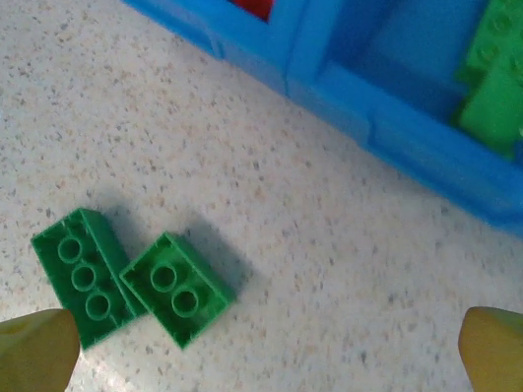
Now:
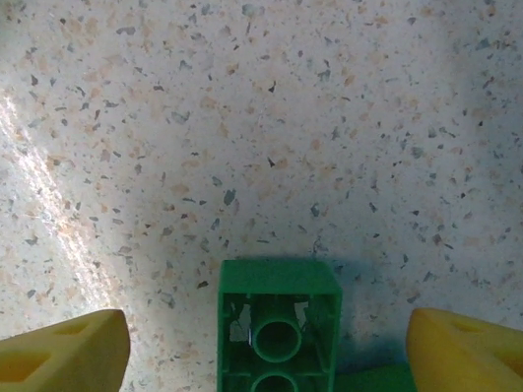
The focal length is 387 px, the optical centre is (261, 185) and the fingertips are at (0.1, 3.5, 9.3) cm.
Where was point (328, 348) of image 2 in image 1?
[98, 248]
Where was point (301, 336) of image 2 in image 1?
[82, 244]
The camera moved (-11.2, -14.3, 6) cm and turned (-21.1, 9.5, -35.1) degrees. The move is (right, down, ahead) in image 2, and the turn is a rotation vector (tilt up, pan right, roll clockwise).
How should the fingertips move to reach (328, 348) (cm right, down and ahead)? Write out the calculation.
Same point in image 1: (98, 248)
Lens distortion: small
Without the rotation = (98, 248) rotated by (21.1, -9.5, 35.1) degrees = (45, -33)
Parallax in y = -33 − 348 = -381 px
Pixels from centre = -33 − 185 = -218 px
Depth = (focal length × move down − pixels from centre × move ahead) ÷ parallax = (387 × (-14.3) − (-218) × 6) ÷ (-381) = (-5534.1 − (-1308)) ÷ (-381) = -4226.1 ÷ (-381) = 11.1 cm
Right of the camera = (x − centre x) × depth ÷ focal length = (328 − 261) × 11.1 ÷ 387 = 1.9 cm
Down from the camera = (y − centre y) × depth ÷ focal length = (348 − 185) × 11.1 ÷ 387 = 4.7 cm
Offset = (right, down, depth) − fingertips = (1.9, 4.7, 11.1) − (0.1, 3.5, 9.3) = (1.8, 1.2, 1.8) cm
Between the fingers? no
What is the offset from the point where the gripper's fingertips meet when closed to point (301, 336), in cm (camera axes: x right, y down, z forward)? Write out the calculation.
Same point in image 1: (82, 244)
Lens distortion: small
Without the rotation = (82, 244) rotated by (21.1, -9.5, 35.1) degrees = (29, -50)
Parallax in y = -50 − 336 = -386 px
Pixels from centre = -50 − 185 = -235 px
Depth = (focal length × move down − pixels from centre × move ahead) ÷ parallax = (387 × (-14.3) − (-235) × 6) ÷ (-386) = (-5534.1 − (-1410)) ÷ (-386) = -4124.1 ÷ (-386) = 10.7 cm
Right of the camera = (x − centre x) × depth ÷ focal length = (301 − 261) × 10.7 ÷ 387 = 1.1 cm
Down from the camera = (y − centre y) × depth ÷ focal length = (336 − 185) × 10.7 ÷ 387 = 4.2 cm
Offset = (right, down, depth) − fingertips = (1.1, 4.2, 10.7) − (0.1, 3.5, 9.3) = (1.0, 0.7, 1.4) cm
Between the fingers? maybe
